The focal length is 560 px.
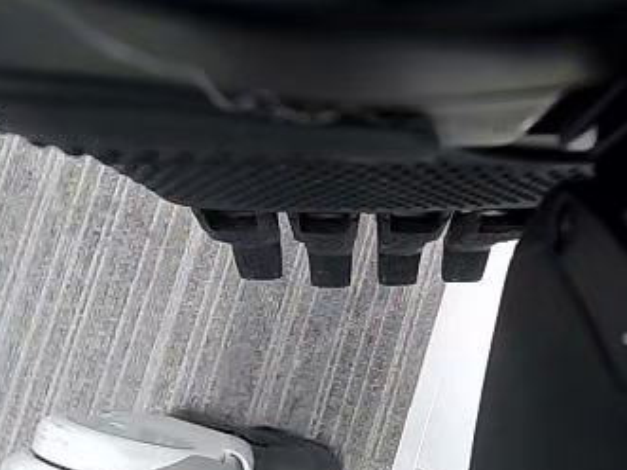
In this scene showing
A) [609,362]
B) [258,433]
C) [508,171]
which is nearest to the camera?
[609,362]

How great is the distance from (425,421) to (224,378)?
216 mm

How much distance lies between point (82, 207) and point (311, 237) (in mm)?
554

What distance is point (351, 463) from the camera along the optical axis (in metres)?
0.584

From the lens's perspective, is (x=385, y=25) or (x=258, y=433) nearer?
(x=385, y=25)

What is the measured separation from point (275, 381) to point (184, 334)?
0.107 metres

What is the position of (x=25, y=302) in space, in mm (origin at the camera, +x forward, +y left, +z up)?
(596, 288, -70)

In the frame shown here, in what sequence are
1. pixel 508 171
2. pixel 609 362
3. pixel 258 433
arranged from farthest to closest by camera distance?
pixel 258 433
pixel 508 171
pixel 609 362

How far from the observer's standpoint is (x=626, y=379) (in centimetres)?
4.5

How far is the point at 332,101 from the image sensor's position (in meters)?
0.057

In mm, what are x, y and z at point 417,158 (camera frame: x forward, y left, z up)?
(67, -12, 9)

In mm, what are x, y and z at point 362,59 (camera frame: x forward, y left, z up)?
(51, -4, 14)

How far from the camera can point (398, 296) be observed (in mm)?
616

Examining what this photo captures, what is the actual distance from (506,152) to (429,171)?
0.010 metres

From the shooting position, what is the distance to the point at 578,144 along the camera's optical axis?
0.061 m

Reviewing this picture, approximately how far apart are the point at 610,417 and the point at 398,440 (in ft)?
1.922

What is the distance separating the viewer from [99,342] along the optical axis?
23.34 inches

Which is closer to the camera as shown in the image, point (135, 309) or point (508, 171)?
point (508, 171)

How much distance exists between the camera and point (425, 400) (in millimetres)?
559

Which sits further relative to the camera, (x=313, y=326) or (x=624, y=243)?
(x=313, y=326)

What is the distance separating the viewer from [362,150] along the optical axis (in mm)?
65

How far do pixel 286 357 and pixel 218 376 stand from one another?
74 millimetres

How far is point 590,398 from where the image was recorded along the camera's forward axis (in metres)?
0.049
